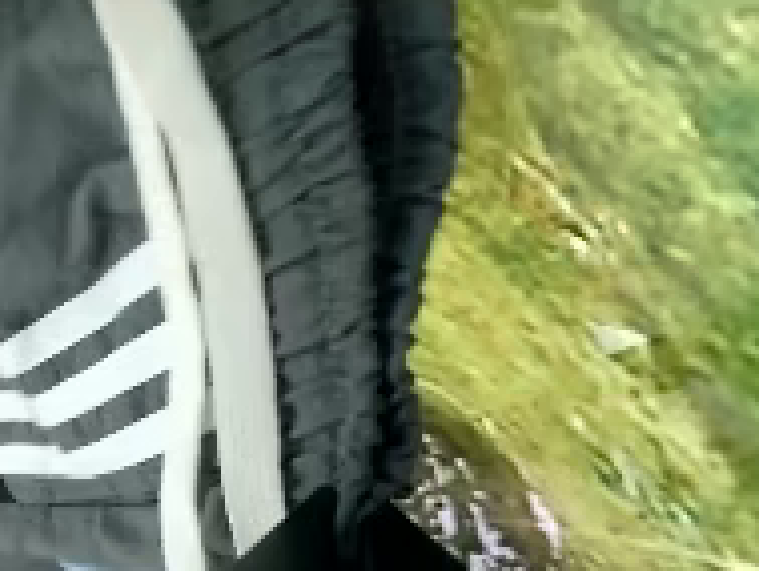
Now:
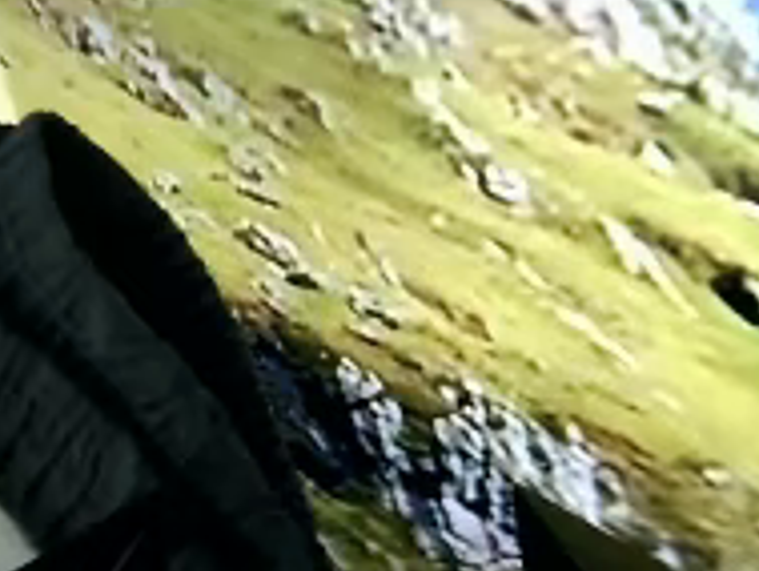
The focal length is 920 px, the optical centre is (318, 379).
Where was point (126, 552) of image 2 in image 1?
on the gripper
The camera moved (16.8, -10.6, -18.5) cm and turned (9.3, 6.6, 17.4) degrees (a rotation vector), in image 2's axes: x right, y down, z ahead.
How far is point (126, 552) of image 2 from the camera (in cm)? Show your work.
Same point in image 1: it moves with the camera, so can't triangulate
Depth by eye: about 13.5 cm
